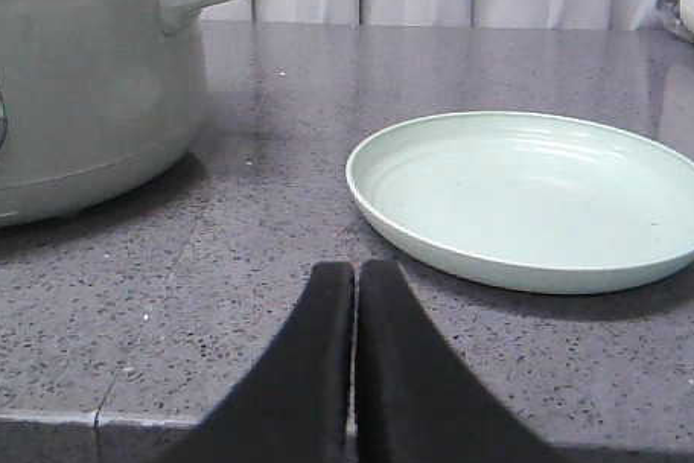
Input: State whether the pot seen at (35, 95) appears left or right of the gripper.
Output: left
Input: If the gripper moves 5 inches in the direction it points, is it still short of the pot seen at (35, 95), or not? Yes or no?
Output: Yes.
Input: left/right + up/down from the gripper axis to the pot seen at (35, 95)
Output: 5.9 inches left, then 1.7 inches down.
